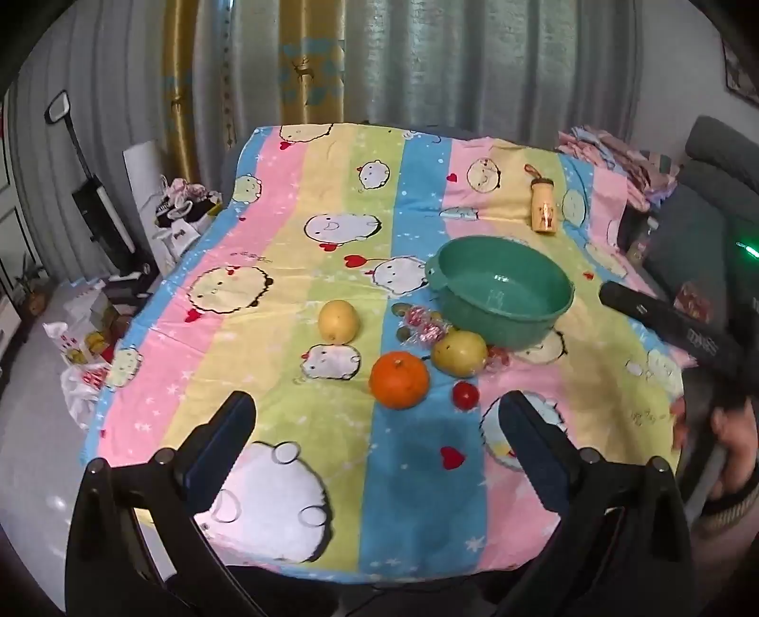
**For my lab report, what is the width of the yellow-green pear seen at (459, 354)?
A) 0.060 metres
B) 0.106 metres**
A)

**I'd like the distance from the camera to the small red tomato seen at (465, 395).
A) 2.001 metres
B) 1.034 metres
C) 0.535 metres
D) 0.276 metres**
D)

